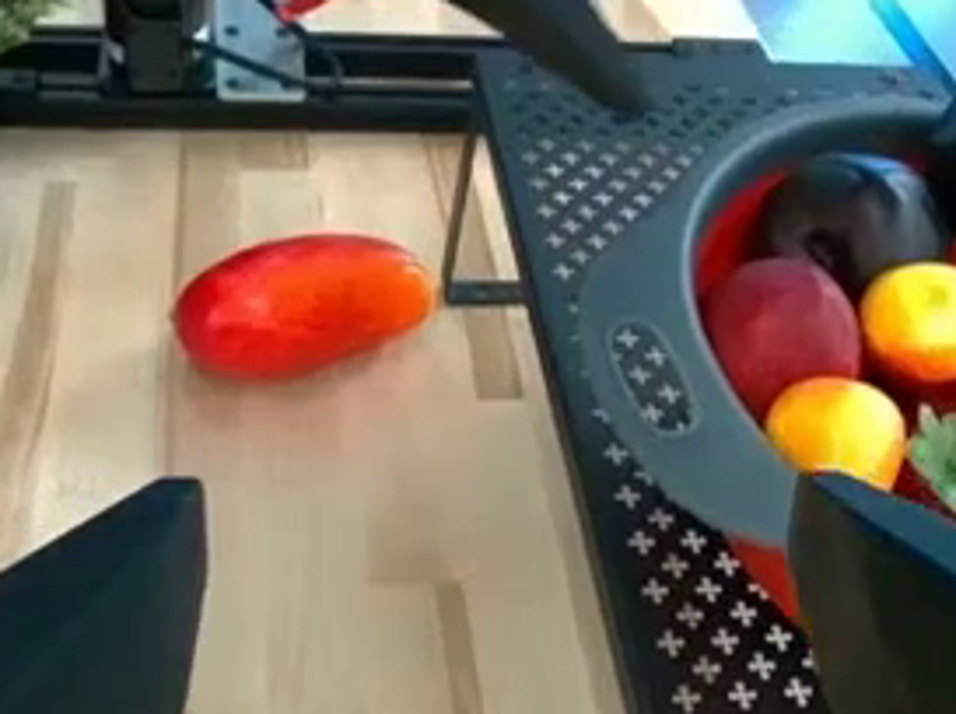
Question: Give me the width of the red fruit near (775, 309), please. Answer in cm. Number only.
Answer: 3.4

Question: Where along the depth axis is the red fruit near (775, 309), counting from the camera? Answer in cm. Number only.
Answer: 27.9

